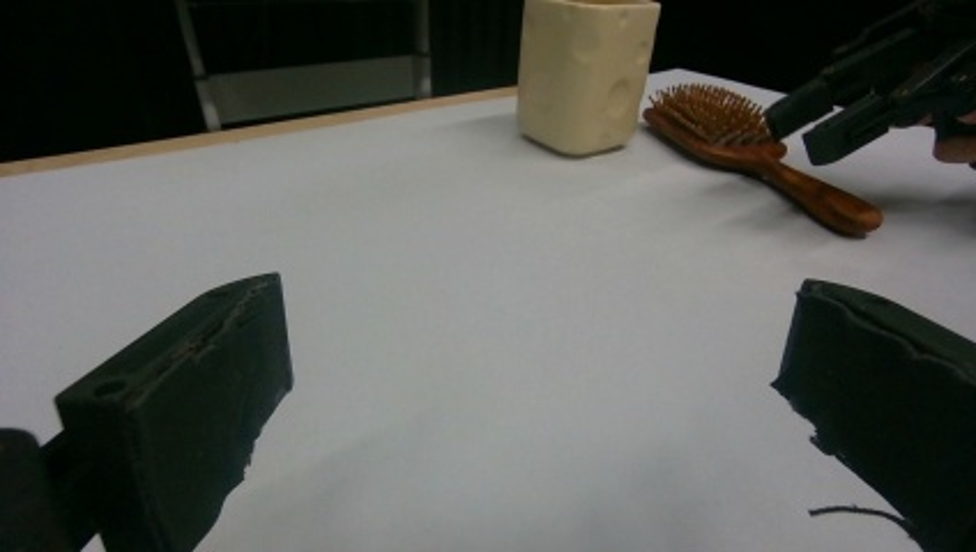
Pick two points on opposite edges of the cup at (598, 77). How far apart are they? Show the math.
Physical size ≈ 10.0 cm
Opposite edges: (518, 73), (644, 80)
Size in the image = √((644 - 518)² + (80 - 73)²) = 126 px
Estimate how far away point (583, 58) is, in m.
0.356
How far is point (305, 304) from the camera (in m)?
0.237
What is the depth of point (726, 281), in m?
0.268
